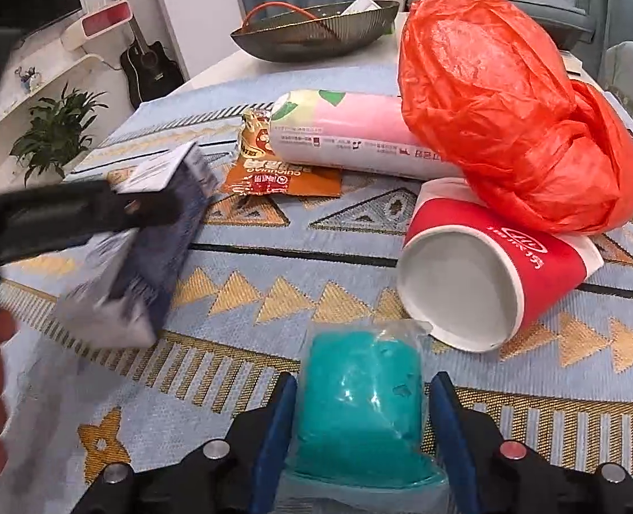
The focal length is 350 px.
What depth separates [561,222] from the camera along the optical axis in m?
0.111

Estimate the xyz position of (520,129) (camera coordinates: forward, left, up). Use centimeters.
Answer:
(11.0, -7.4, 5.1)

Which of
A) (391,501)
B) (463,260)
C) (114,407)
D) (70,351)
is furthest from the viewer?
(70,351)

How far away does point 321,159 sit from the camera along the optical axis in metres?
0.208

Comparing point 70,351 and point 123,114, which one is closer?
point 70,351

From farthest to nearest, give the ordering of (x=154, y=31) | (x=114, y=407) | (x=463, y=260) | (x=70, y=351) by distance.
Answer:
(x=154, y=31), (x=70, y=351), (x=114, y=407), (x=463, y=260)

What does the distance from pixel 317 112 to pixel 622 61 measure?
1141 millimetres

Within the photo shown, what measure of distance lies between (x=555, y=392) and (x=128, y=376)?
0.647 ft

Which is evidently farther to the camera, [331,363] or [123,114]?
[123,114]

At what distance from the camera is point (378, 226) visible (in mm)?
188

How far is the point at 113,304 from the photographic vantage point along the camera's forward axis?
5.60 inches

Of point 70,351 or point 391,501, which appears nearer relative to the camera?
point 391,501

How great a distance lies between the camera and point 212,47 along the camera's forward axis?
1.921 metres

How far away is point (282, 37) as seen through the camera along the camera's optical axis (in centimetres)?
41.3

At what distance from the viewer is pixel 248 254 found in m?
0.196

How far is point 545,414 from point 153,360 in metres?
0.178

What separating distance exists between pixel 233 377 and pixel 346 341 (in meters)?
0.061

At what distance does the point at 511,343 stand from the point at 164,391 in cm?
15.5

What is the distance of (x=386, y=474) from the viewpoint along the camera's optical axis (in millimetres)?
88

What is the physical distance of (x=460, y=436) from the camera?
0.076 m

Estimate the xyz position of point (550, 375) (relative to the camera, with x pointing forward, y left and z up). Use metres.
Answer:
(0.110, -0.091, -0.045)

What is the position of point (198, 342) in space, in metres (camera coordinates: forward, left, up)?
(0.161, 0.058, -0.039)

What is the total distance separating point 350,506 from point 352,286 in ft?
0.317
